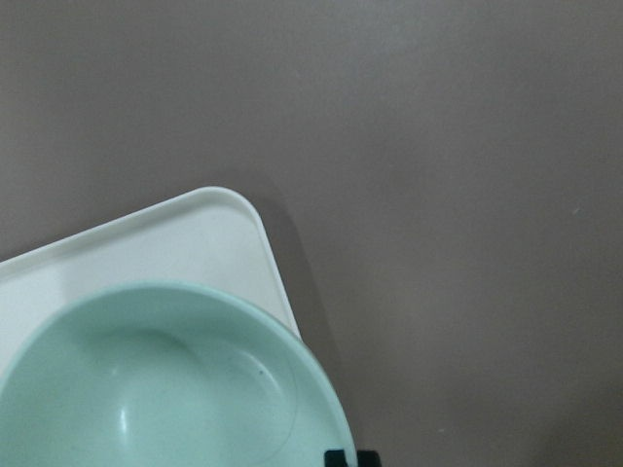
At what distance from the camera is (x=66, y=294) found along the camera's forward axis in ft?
1.031

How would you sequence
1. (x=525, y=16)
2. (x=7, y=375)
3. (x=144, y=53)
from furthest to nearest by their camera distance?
(x=144, y=53), (x=525, y=16), (x=7, y=375)

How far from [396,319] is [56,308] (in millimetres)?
234

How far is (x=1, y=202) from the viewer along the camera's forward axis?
1.061 ft

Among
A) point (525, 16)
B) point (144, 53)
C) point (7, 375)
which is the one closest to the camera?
point (7, 375)

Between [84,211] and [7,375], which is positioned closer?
[7,375]

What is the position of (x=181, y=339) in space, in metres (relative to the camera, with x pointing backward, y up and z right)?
(-0.207, -0.049, -0.060)

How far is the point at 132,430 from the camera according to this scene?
0.663 feet

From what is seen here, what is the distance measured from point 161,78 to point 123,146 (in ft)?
0.175

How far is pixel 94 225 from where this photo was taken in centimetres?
31.2

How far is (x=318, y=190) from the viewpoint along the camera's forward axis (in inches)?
11.35

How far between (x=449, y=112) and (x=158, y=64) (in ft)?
0.639

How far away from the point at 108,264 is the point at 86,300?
0.431 feet

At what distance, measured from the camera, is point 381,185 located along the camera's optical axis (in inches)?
11.11

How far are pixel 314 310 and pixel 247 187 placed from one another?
9.2 centimetres

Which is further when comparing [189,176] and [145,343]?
[189,176]

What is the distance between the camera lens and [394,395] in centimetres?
28.1

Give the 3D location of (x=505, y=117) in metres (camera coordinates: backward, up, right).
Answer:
(-0.271, 0.069, 0.116)

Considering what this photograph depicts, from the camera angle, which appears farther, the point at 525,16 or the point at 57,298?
the point at 57,298

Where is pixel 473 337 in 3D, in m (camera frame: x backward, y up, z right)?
(-0.274, -0.064, 0.098)

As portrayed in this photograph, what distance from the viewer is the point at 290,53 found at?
290mm

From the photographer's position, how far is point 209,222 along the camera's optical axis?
298mm

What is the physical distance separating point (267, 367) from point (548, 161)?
0.201m
